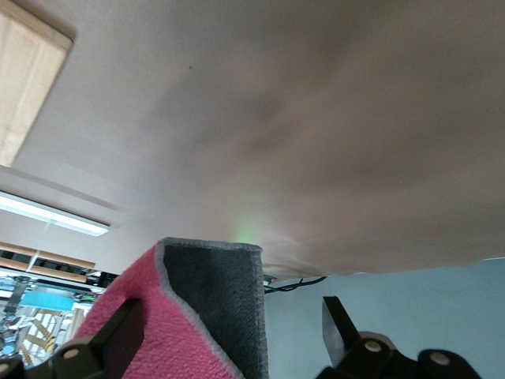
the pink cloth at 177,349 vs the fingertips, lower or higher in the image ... Lower.
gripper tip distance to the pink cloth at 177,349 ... 1.6 in.
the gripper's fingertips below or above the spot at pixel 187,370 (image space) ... Above.
